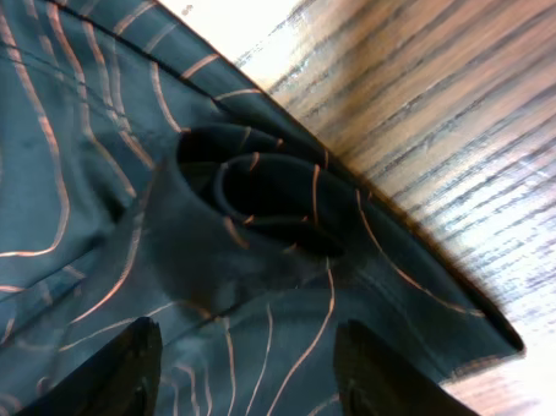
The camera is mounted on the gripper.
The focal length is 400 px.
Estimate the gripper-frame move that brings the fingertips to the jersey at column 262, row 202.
right: 0.4 centimetres; up: 2.5 centimetres; forward: 2.4 centimetres

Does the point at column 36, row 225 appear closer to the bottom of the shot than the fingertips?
no

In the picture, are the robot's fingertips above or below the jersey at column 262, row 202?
below

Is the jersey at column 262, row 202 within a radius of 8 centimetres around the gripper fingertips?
yes

